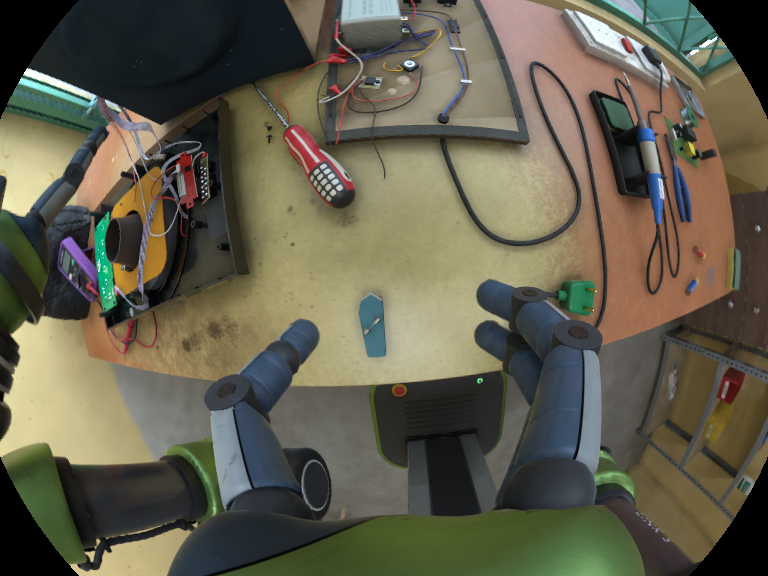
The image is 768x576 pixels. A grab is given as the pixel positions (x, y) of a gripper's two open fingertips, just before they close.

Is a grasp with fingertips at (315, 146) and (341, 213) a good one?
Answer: No

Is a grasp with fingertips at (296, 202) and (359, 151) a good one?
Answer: Yes

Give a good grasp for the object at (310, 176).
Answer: [[299, 184], [341, 151]]

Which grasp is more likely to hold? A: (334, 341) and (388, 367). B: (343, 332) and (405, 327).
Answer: B

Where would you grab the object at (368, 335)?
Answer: [[344, 329], [404, 311]]

